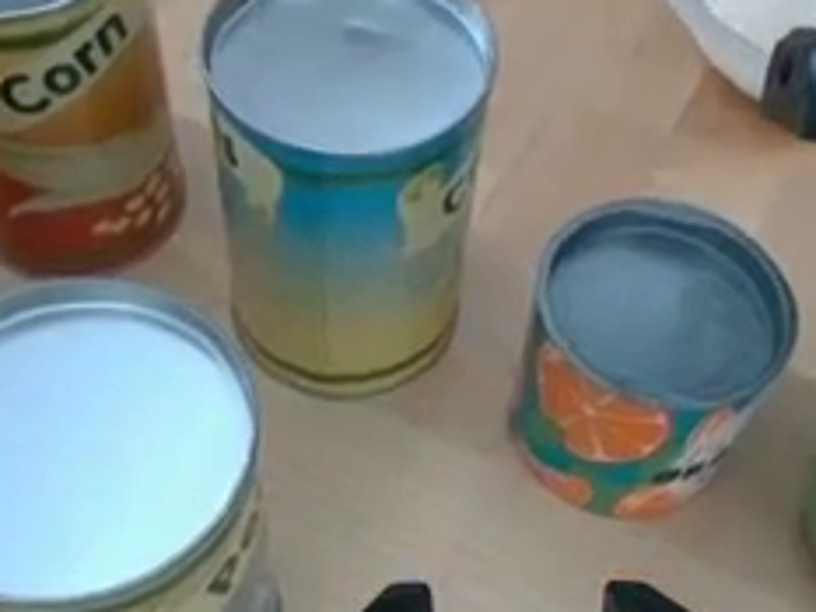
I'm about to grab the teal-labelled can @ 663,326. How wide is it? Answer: 6.0cm
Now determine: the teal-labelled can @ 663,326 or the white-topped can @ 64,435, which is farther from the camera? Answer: the teal-labelled can
